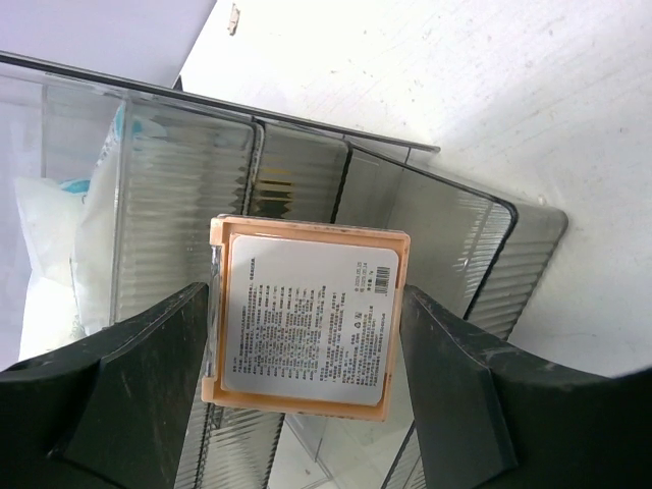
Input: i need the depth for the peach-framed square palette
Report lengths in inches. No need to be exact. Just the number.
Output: 5
